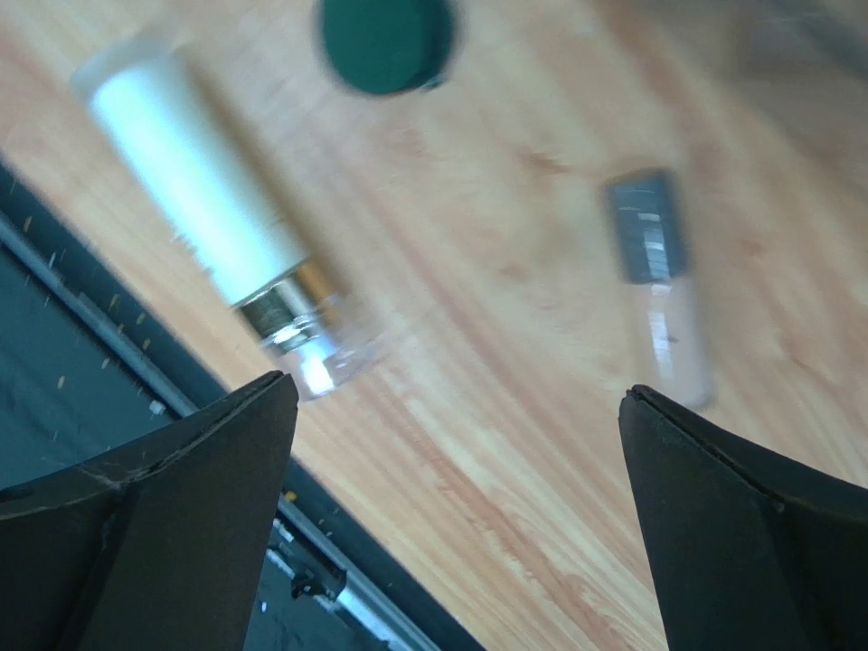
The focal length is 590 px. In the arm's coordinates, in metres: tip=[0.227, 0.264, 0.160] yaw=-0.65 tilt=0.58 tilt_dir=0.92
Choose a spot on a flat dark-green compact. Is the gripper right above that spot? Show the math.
Flat dark-green compact: pixel (387, 42)
Spot straight below the gripper: (462, 270)
Offset right in the picture ≈ -0.030 m
Offset up in the picture ≈ 0.102 m
Picture right, in the arm's axes = (cos(yaw), sin(yaw)) = (cos(-0.65), sin(-0.65)) = (0.796, -0.605)
Picture up, in the arm's axes = (-sin(yaw), cos(yaw)) = (0.605, 0.796)
Move = offset right × picture right + offset up × picture up = -0.030 × (0.796, -0.605) + 0.102 × (0.605, 0.796) = (0.038, 0.099) m
Goal = tip + move = (0.227, 0.264) + (0.038, 0.099) = (0.265, 0.363) m
Length of the move = √(0.038² + 0.099²) = 0.106 m
Lined up (within 0.02 m)? 0.106 ≥ 0.02, so no
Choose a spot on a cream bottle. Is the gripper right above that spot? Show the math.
Cream bottle: pixel (193, 176)
Spot straight below the gripper: (462, 270)
Offset right in the picture ≈ -0.113 m
Offset up in the picture ≈ 0.049 m
Picture right, in the arm's axes = (cos(yaw), sin(yaw)) = (cos(-0.65), sin(-0.65)) = (0.796, -0.605)
Picture up, in the arm's axes = (-sin(yaw), cos(yaw)) = (0.605, 0.796)
Move = offset right × picture right + offset up × picture up = -0.113 × (0.796, -0.605) + 0.049 × (0.605, 0.796) = (-0.060, 0.107) m
Goal = tip + move = (0.227, 0.264) + (-0.060, 0.107) = (0.167, 0.371) m
Length of the move = √((-0.060)² + 0.107²) = 0.123 m
Lined up (within 0.02 m)? 0.123 ≥ 0.02, so no
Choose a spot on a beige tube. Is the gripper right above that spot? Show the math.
Beige tube: pixel (669, 292)
Spot straight below the gripper: (462, 270)
Offset right in the picture ≈ 0.093 m
Offset up in the picture ≈ -0.005 m
Picture right, in the arm's axes = (cos(yaw), sin(yaw)) = (cos(-0.65), sin(-0.65)) = (0.796, -0.605)
Picture up, in the arm's axes = (-sin(yaw), cos(yaw)) = (0.605, 0.796)
Move = offset right × picture right + offset up × picture up = 0.093 × (0.796, -0.605) + (-0.005) × (0.605, 0.796) = (0.071, -0.060) m
Goal = tip + move = (0.227, 0.264) + (0.071, -0.060) = (0.298, 0.204) m
Length of the move = √(0.071² + (-0.060)²) = 0.093 m
Lined up (within 0.02 m)? 0.093 ≥ 0.02, so no
